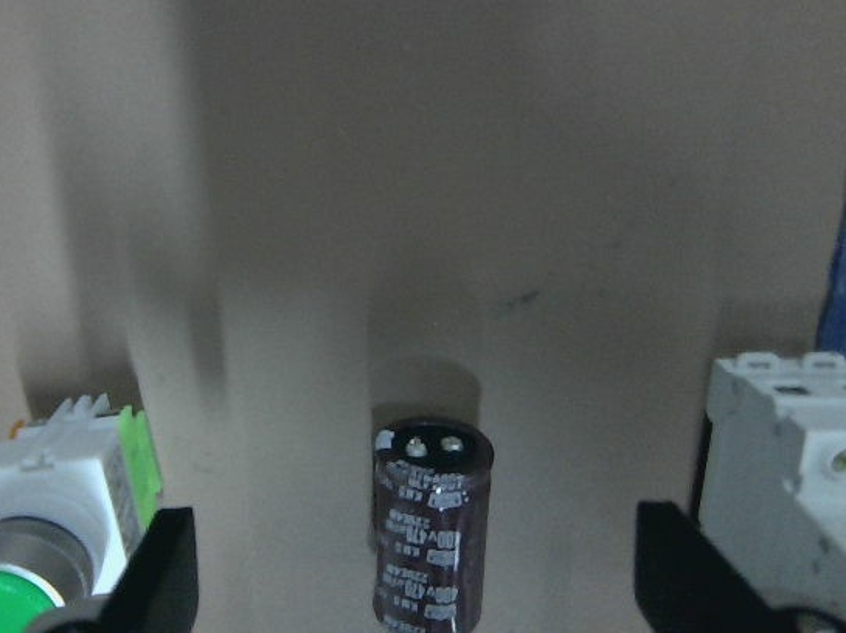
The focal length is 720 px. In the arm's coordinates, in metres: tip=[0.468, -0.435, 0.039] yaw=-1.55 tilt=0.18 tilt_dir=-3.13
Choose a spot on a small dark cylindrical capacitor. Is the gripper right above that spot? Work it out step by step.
Small dark cylindrical capacitor: pixel (433, 463)
Going straight down, the gripper lands at: (403, 473)
Offset right in the image ≈ 0.007 m
Offset up in the image ≈ 0.002 m
Image right, in the arm's axes = (cos(yaw), sin(yaw)) = (cos(-1.55), sin(-1.55)) = (0.021, -1.000)
Image up, in the arm's axes = (-sin(yaw), cos(yaw)) = (1.000, 0.021)
Move = offset right × image right + offset up × image up = 0.007 × (0.021, -1.000) + 0.002 × (1.000, 0.021) = (0.002, -0.007) m
New position = tip + move = (0.468, -0.435) + (0.002, -0.007) = (0.470, -0.442) m
Length of the move = √(0.002² + (-0.007)²) = 0.007 m
Lined up (within 0.02 m)? 0.007 < 0.02, so yes
